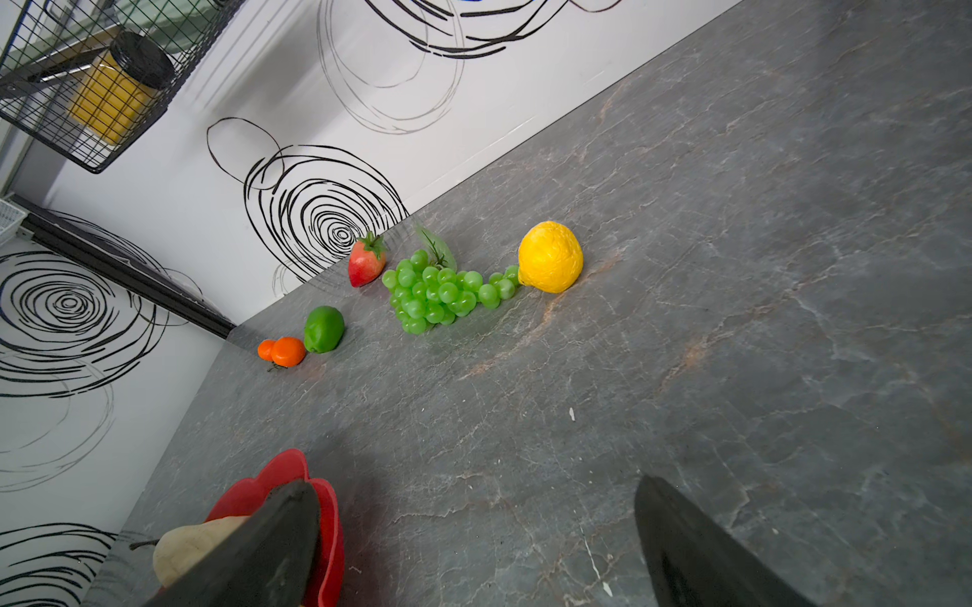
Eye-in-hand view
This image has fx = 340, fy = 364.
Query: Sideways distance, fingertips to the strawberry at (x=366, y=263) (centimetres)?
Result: left 15.1
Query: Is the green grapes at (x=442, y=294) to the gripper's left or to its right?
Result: left
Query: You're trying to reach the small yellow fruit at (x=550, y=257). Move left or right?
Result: right
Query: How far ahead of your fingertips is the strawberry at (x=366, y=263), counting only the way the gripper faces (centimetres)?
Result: 40.0
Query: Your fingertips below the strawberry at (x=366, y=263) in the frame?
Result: yes
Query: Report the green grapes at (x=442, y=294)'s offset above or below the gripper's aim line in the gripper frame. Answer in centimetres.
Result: down 4.8
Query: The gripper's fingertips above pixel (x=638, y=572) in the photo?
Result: yes
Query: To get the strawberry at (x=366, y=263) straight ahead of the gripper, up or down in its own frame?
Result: down
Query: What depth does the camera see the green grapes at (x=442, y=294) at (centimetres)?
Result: 31.4
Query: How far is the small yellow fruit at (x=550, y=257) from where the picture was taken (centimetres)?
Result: 27.3
